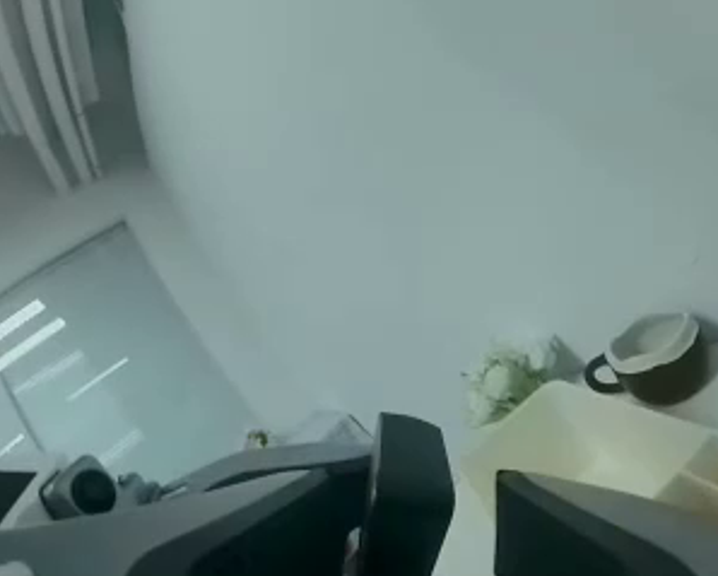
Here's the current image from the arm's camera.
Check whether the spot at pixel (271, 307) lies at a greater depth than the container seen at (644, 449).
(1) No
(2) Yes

(2) Yes

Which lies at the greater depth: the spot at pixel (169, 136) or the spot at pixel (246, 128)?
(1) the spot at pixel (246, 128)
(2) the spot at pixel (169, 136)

(2) the spot at pixel (169, 136)

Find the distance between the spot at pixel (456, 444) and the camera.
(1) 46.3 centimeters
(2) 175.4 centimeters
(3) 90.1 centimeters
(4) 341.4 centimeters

(3) 90.1 centimeters

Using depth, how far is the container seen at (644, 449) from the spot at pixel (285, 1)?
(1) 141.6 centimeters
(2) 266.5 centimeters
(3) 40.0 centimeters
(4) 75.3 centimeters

(4) 75.3 centimeters

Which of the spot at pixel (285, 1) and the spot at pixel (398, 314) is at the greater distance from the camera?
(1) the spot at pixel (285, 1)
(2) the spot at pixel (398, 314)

(2) the spot at pixel (398, 314)

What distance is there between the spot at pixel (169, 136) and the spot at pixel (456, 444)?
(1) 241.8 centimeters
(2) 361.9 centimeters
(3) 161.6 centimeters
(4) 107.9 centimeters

(3) 161.6 centimeters

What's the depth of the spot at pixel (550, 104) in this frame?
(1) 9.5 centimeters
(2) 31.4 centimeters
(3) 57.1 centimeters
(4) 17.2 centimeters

(2) 31.4 centimeters

